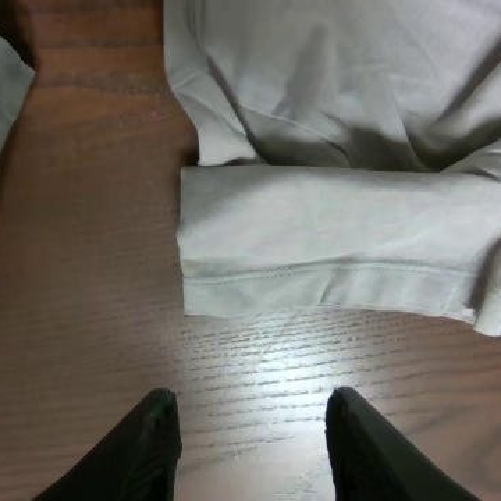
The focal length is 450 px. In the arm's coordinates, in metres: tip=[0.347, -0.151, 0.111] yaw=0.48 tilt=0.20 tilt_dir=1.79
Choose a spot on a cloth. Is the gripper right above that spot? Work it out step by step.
Cloth: at (447, 141)
Going straight down, the gripper lands at: (238, 258)
Error right in the image ≈ 0.093 m
Error up in the image ≈ 0.054 m
Image right, in the arm's axes = (cos(yaw), sin(yaw)) = (cos(0.48), sin(0.48)) = (0.887, 0.462)
Image up, in the arm's axes = (-sin(yaw), cos(yaw)) = (-0.462, 0.887)
Move = error right × image right + error up × image up = 0.093 × (0.887, 0.462) + 0.054 × (-0.462, 0.887) = (0.058, 0.091) m
Target = tip + move = (0.347, -0.151) + (0.058, 0.091) = (0.405, -0.060) m
Length of the move = √(0.058² + 0.091²) = 0.108 m
Lined up (within 0.02 m)? 0.108 ≥ 0.02, so no
